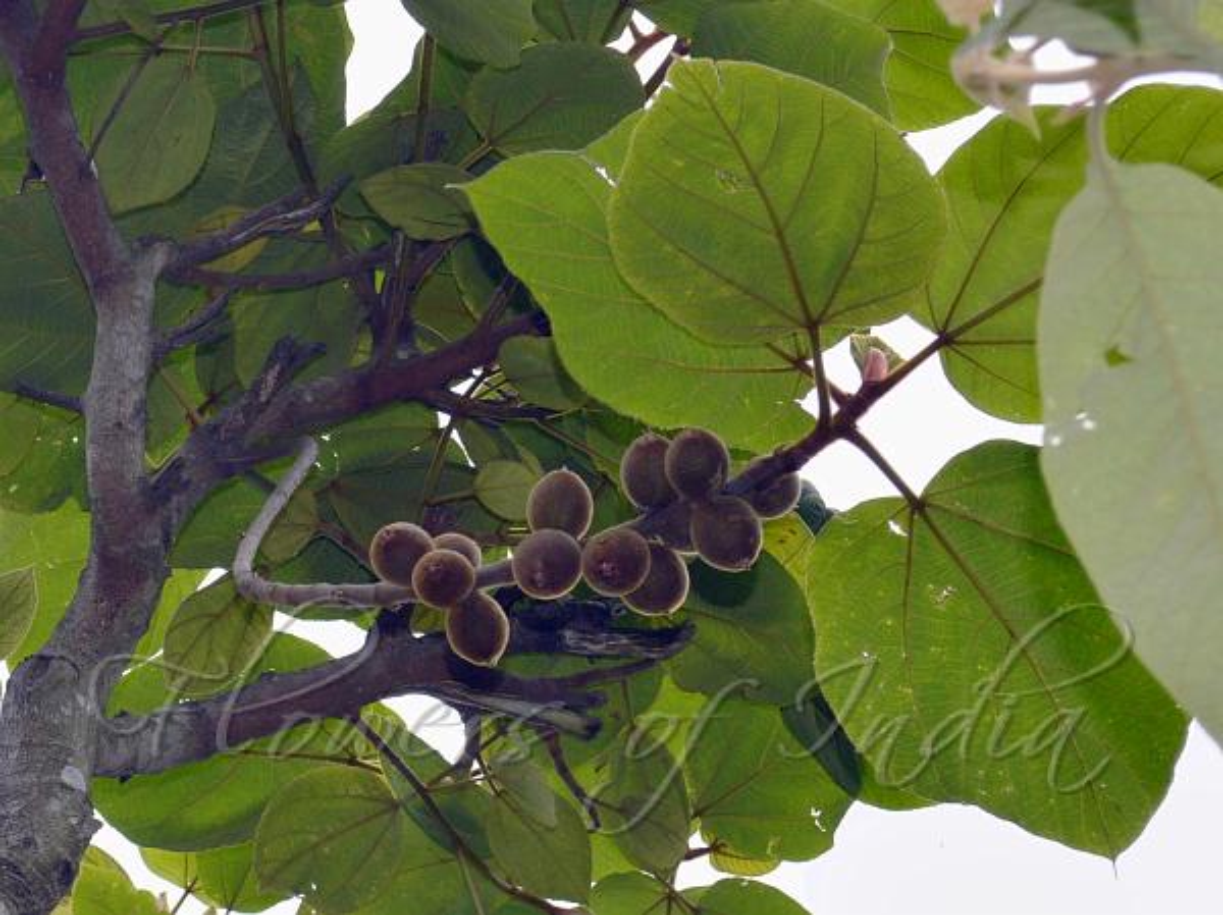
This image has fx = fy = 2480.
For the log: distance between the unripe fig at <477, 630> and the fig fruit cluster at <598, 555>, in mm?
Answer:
Approximately 64 millimeters.
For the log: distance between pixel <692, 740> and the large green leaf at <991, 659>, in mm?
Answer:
Approximately 236 millimeters.
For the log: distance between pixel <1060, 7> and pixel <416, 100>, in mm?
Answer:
Approximately 550 millimeters.
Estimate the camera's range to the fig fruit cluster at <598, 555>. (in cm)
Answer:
It's 101.5 centimeters away.
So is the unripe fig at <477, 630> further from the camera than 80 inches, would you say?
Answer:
No
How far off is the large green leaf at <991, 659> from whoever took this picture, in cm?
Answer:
I'd estimate 109.6 centimeters.
